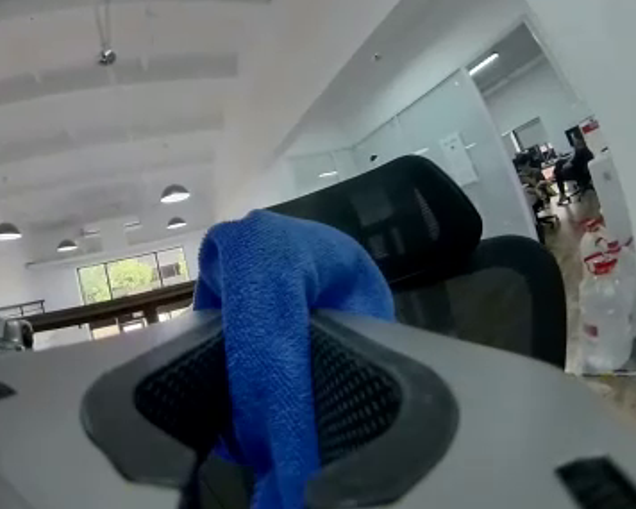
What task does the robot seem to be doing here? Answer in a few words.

Handling a cloth

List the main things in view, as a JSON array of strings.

["blue cloth", "black office chair", "hanging lamps", "window", "clear plastic bottles", "white wall"]

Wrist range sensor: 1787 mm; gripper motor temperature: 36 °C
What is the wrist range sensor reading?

The wrist range sensor reads 1787 mm.

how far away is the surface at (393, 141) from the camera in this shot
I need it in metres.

3.98

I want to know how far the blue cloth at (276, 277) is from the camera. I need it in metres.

0.09

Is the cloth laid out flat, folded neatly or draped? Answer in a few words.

Draped, hanging down

